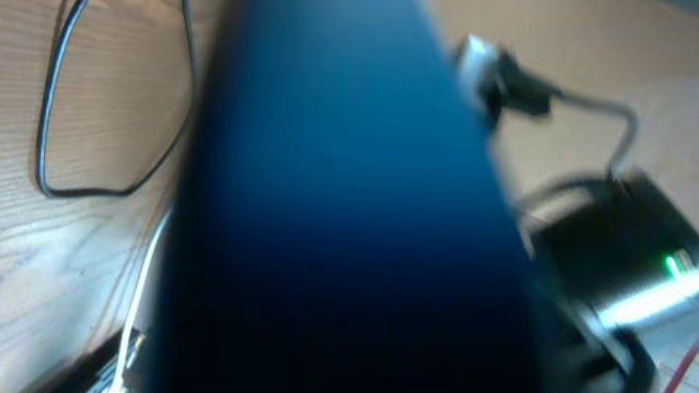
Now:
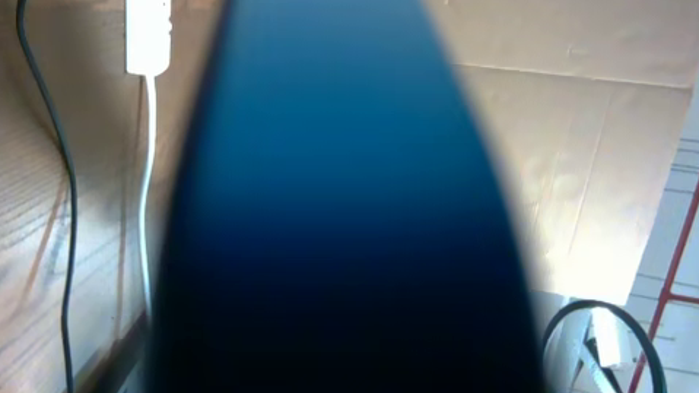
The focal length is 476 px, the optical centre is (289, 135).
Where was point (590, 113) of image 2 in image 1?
hidden
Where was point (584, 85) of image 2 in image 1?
hidden
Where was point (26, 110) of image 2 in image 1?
[114, 110]
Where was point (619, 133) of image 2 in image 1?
hidden
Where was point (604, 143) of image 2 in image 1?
hidden
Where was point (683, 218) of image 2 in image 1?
out of view
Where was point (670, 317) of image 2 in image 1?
out of view
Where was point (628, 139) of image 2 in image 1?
hidden
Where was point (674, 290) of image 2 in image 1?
out of view
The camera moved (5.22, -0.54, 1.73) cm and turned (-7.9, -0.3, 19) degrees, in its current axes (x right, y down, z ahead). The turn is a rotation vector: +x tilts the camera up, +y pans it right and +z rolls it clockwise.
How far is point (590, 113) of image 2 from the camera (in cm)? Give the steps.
In image 1: hidden, so can't triangulate
Estimated depth ≈ 80.4 cm
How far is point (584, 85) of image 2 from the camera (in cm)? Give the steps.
In image 1: hidden, so can't triangulate
Estimated depth ≈ 79.5 cm
